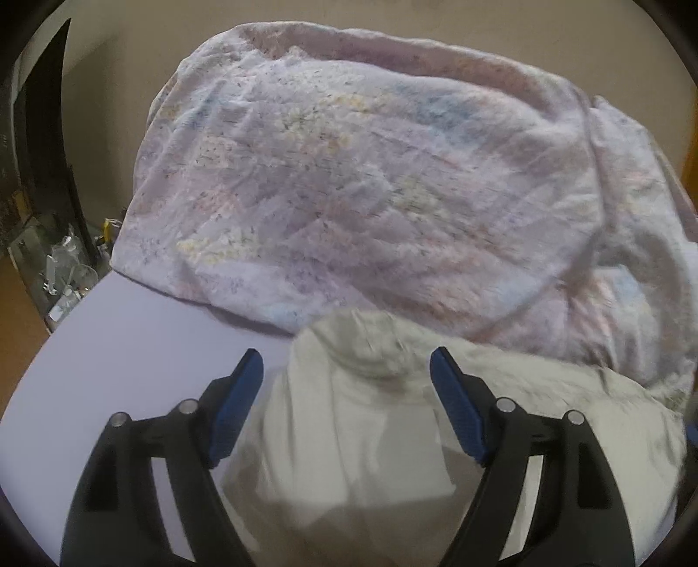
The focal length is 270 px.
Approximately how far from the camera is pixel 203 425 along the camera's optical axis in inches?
2.55

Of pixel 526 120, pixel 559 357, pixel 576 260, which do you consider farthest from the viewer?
pixel 559 357

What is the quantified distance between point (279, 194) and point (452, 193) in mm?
140

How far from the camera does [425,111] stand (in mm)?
174

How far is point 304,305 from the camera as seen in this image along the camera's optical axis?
0.786 ft

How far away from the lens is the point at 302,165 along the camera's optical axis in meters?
0.195

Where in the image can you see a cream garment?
(349, 436)

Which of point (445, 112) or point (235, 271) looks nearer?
point (445, 112)

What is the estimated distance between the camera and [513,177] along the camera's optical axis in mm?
185

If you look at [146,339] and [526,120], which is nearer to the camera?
[526,120]

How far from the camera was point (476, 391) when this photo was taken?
0.081 meters

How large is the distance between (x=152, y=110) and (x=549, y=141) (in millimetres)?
461

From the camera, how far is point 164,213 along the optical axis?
234 mm

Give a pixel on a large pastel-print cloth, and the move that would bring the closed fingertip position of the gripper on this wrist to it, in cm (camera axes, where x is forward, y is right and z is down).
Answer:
[349, 175], offset (6.0, 0.2, -11.8)

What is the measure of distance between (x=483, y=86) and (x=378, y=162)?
0.435ft

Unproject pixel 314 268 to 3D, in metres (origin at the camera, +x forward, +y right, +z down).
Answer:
(0.230, -0.029, -0.014)

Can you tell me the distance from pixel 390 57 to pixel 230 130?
161 mm

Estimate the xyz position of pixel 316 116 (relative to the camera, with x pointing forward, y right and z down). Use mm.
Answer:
(179, -25, -132)

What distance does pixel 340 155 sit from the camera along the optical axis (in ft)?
0.611
